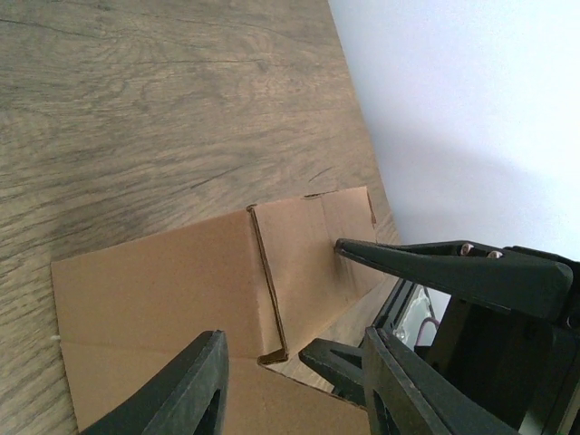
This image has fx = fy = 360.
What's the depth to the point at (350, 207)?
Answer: 175 mm
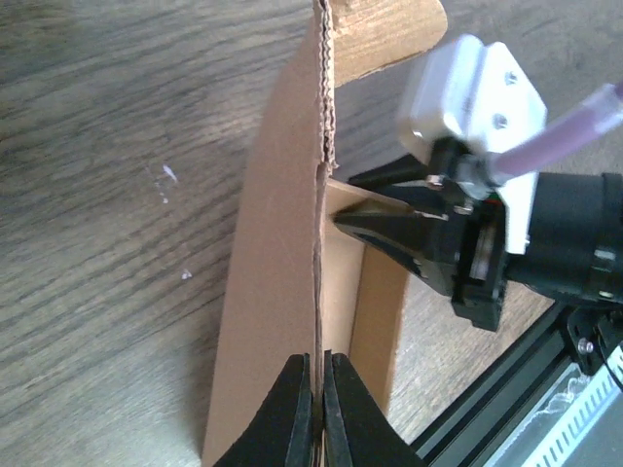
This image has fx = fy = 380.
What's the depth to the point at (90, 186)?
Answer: 216 mm
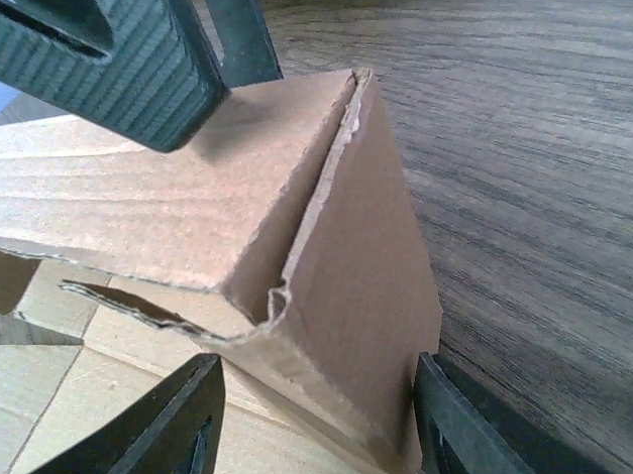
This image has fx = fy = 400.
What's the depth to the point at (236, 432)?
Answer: 145 mm
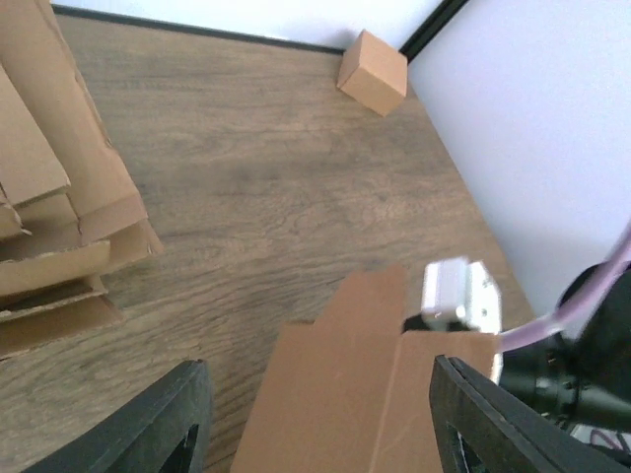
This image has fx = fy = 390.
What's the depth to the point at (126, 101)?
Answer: 449 mm
